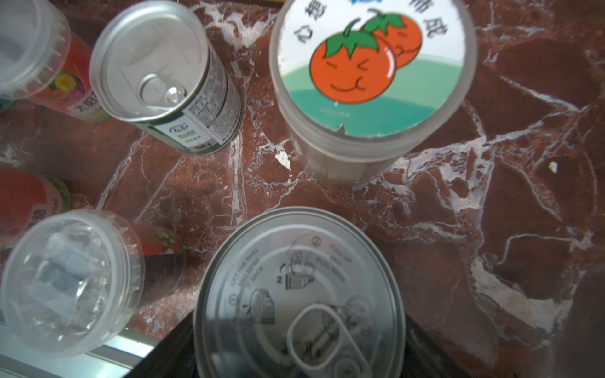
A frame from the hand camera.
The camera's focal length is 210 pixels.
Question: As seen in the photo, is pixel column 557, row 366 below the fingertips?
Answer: yes

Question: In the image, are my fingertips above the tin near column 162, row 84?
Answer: no

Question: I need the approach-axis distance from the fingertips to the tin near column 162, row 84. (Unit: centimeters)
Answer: roughly 7.8 centimeters

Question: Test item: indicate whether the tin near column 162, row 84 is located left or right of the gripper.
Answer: left

